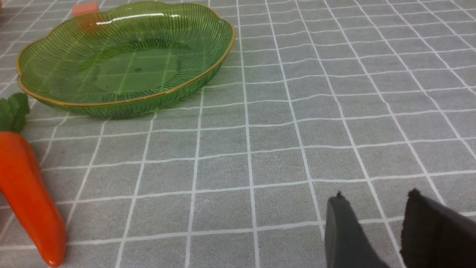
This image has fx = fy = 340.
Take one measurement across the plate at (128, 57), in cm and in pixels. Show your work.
Real size ≈ 23.1 cm
Opposite edges: (20, 87), (235, 34)
Size in the image = √((235 − 20)² + (87 − 34)²) = 221 px
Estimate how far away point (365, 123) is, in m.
0.327
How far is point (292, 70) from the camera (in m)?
0.410
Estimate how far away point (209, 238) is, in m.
0.246
